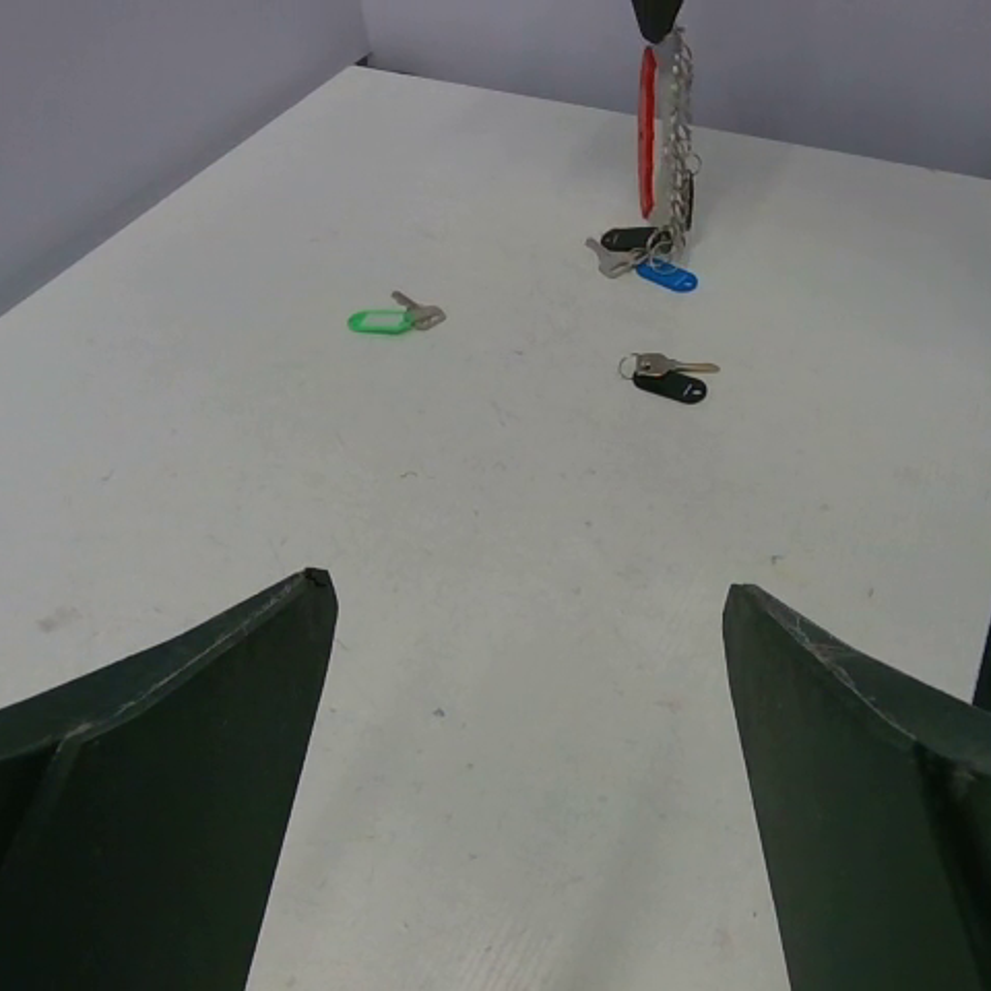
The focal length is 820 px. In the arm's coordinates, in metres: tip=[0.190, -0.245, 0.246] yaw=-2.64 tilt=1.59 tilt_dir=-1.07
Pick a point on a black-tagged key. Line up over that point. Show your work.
Black-tagged key: at (676, 387)
Going straight down, the gripper lands at: (577, 922)
Offset right in the image ≈ 0.065 m
Offset up in the image ≈ 0.303 m
Image right, in the arm's axes = (cos(yaw), sin(yaw)) = (cos(-2.64), sin(-2.64)) = (-0.877, -0.481)
Image up, in the arm's axes = (-sin(yaw), cos(yaw)) = (0.481, -0.877)
Move = offset right · image right + offset up · image up = 0.065 · (-0.877, -0.481) + 0.303 · (0.481, -0.877) = (0.089, -0.297) m
Target = tip + move = (0.190, -0.245) + (0.089, -0.297) = (0.279, -0.542) m
Length of the move = √(0.089² + (-0.297)²) = 0.310 m
Lined up before moving (within 0.02 m)? 0.310 ≥ 0.02, so no
